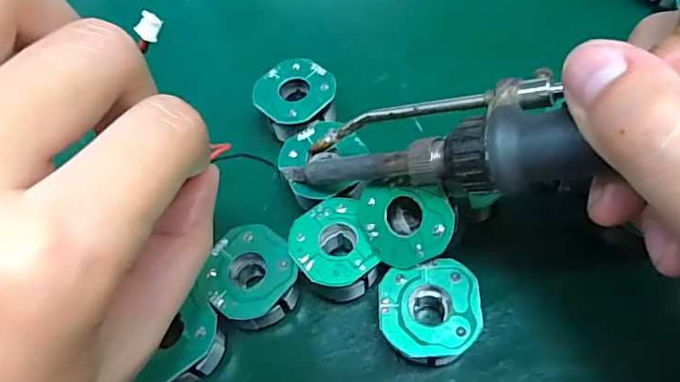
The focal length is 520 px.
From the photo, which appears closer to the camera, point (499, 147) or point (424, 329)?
point (499, 147)

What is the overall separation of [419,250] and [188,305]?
75mm

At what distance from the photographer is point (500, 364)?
0.545ft

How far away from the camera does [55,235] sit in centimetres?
8.1

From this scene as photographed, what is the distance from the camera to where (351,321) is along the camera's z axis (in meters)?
0.180

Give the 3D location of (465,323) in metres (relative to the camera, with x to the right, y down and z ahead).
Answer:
(0.037, 0.039, 0.154)

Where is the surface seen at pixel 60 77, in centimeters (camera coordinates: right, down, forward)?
(-5.1, -2.1, 9.6)

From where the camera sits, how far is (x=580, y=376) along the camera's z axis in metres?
0.163

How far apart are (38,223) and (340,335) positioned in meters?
0.116

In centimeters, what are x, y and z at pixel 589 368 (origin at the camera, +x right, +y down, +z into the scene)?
(7.9, 5.6, 16.4)

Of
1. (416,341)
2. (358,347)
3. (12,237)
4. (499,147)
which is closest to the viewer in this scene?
(12,237)

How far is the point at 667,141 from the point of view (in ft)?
0.300

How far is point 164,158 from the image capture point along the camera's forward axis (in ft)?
0.329

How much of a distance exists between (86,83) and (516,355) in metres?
0.145

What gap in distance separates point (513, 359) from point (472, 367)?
13 mm

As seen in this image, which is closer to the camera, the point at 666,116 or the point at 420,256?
the point at 666,116

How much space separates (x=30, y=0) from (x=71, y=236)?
0.165 ft

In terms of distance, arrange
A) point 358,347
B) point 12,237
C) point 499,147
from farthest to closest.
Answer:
1. point 358,347
2. point 499,147
3. point 12,237

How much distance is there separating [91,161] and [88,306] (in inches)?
0.99

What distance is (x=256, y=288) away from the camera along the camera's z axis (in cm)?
16.7

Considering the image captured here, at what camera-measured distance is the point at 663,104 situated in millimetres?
92

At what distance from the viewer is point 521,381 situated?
0.163 m

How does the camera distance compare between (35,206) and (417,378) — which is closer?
(35,206)
